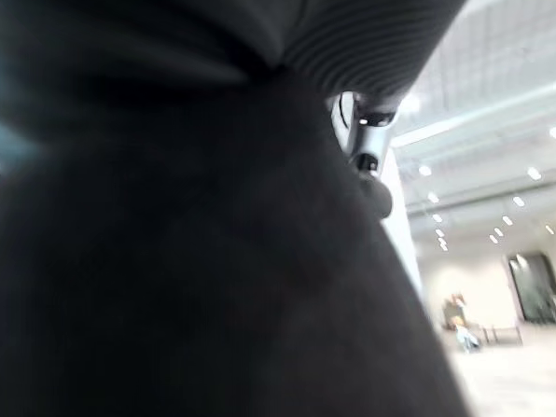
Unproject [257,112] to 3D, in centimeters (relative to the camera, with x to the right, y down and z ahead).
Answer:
(-0.4, -2.0, 6.2)

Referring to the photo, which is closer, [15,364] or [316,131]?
[15,364]

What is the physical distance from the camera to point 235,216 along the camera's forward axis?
57 mm

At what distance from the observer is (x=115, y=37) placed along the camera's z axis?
46mm

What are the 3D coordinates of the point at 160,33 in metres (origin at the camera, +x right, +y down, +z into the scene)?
(-0.018, -0.027, 0.047)

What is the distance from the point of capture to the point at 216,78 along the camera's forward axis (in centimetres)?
5.7

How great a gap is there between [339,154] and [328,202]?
1.4 centimetres

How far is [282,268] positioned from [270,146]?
2.5cm

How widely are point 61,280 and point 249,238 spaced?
3.1 centimetres

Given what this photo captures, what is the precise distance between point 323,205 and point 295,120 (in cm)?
1.9

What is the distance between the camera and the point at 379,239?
2.59 inches

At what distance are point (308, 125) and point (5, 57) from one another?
0.171 ft

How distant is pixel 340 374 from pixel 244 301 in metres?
0.02

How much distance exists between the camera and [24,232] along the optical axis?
48mm

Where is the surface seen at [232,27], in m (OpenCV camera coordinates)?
(-0.008, -0.030, 0.051)

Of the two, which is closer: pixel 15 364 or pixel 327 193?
pixel 15 364

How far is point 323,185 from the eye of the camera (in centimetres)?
6.5

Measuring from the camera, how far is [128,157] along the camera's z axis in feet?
0.18

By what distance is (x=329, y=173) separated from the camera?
67 millimetres

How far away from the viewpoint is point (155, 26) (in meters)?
0.05
